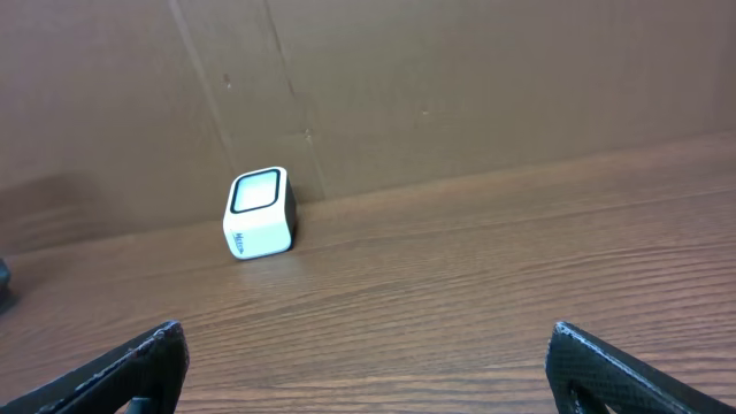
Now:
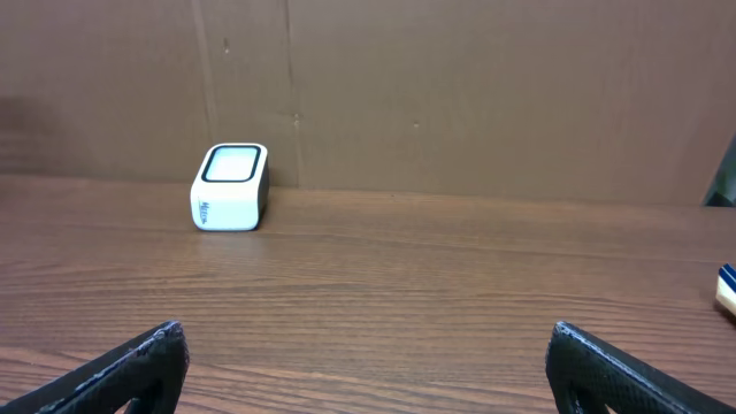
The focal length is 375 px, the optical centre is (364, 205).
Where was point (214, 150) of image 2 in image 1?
[237, 181]
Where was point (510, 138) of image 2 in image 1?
[524, 103]
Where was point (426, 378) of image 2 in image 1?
[480, 364]
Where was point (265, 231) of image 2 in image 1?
[300, 249]
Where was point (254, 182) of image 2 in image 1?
[279, 204]
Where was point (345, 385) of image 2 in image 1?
[400, 384]
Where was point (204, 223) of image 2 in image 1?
[241, 253]
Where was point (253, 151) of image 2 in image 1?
[273, 174]
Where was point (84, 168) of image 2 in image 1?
[128, 225]
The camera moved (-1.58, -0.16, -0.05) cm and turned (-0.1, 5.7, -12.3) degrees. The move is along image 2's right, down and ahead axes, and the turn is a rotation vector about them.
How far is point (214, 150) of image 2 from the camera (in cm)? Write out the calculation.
In image 1: (237, 181)
Lens distortion: small
Without the rotation = (237, 181) rotated by (0.1, -5.7, 12.3) degrees = (203, 148)
Disparity in x = 203 - 214 = -11 px
Pixels from centre = 203 - 364 = -161 px
Depth = (focal length · move right - pixels from centre · move ahead) / disparity = (375 · (-1.58) - (-161) · (-0.05)) / (-11) = (-592.5 - 8.05) / (-11) = -600.55 / (-11) = 54.6 cm
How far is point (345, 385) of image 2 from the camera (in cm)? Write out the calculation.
In image 1: (400, 384)
Lens distortion: small
Without the rotation = (400, 384) rotated by (0.1, -5.7, 12.3) degrees = (324, 383)
Disparity in x = 324 - 345 = -21 px
Pixels from centre = 324 - 364 = -40 px
Depth = (focal length · move right - pixels from centre · move ahead) / disparity = (375 · (-1.58) - (-40) · (-0.05)) / (-21) = (-592.5 - 2) / (-21) = -594.5 / (-21) = 28.3 cm
